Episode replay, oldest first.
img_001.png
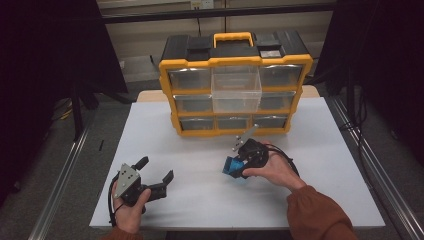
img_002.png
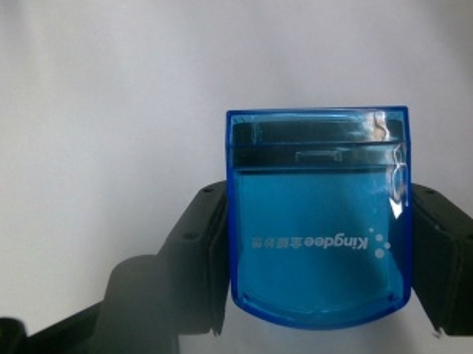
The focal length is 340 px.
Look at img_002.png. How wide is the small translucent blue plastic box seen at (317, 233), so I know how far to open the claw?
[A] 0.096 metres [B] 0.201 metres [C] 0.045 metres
[C] 0.045 metres
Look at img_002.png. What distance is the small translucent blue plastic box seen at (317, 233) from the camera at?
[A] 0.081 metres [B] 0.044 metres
[A] 0.081 metres
